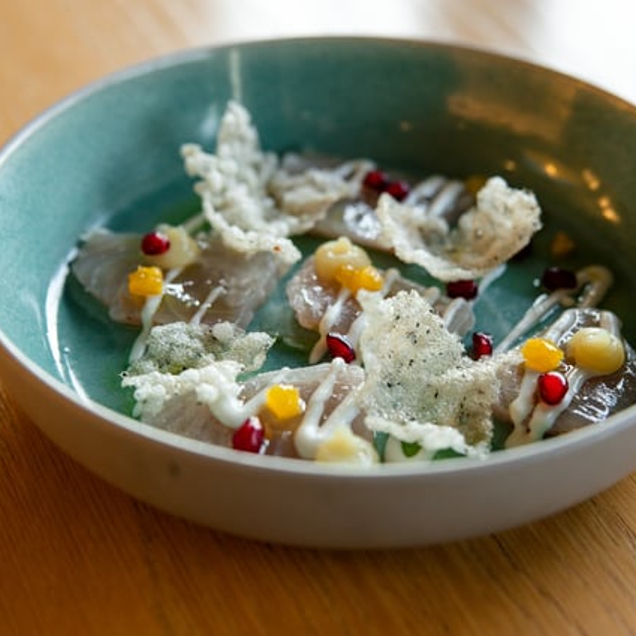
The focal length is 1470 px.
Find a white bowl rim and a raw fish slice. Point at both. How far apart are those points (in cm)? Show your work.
White bowl rim: pixel (315, 467), depth: about 30.3 cm
Raw fish slice: pixel (186, 286), depth: about 40.9 cm
Difference in the image plane: about 5.5 cm
Depth difference = 40.9 - 30.3 = 10.6 cm
Straight-line distance = sqrt(difference in the image plane^2 + depth difference^2) = sqrt(5.5^2 + 10.6^2) = 11.9 cm
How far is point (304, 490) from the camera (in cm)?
30.0
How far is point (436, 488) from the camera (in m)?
0.299
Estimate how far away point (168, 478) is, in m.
0.309
